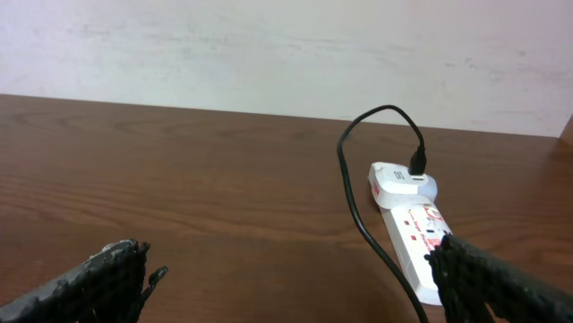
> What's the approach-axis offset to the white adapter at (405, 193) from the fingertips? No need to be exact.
8 inches in the pointing direction.
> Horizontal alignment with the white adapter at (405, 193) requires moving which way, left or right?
Looks like right.
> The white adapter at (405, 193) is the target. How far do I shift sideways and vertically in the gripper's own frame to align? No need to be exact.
Go 5 inches right and 4 inches down.
